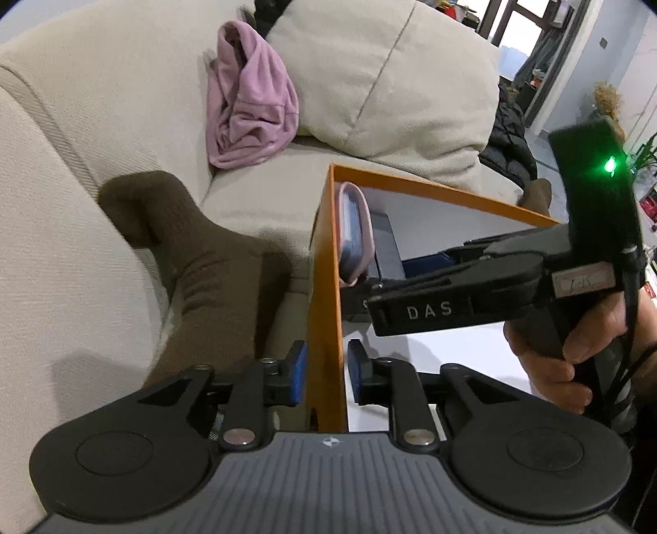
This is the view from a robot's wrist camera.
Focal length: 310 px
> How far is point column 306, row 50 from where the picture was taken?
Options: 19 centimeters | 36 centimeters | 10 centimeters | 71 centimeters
36 centimeters
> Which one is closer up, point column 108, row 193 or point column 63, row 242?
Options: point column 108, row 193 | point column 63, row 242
point column 63, row 242
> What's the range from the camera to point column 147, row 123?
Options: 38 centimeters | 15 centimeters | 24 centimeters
24 centimeters
